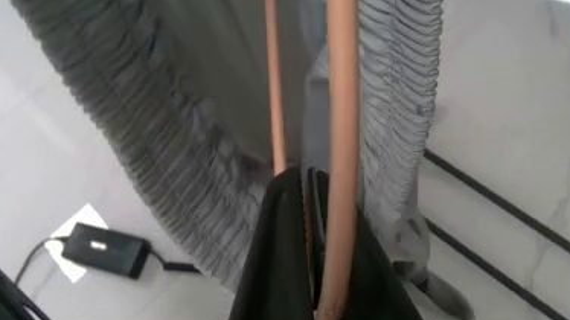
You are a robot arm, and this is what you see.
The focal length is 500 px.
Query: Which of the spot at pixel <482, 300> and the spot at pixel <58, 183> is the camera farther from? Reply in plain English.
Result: Checking the spot at pixel <482, 300> against the spot at pixel <58, 183>, the farther from the camera turns out to be the spot at pixel <58, 183>.
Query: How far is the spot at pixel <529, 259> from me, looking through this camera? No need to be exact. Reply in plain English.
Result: From the viewpoint of this photo, the spot at pixel <529, 259> is 105cm away.
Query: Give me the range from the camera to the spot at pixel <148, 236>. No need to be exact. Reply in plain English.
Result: The spot at pixel <148, 236> sits 120cm from the camera.
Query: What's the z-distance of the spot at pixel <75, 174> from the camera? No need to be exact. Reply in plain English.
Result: The spot at pixel <75, 174> is at a depth of 132cm.
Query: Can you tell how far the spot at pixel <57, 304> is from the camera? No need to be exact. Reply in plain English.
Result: The camera's distance to the spot at pixel <57, 304> comes out to 115cm.
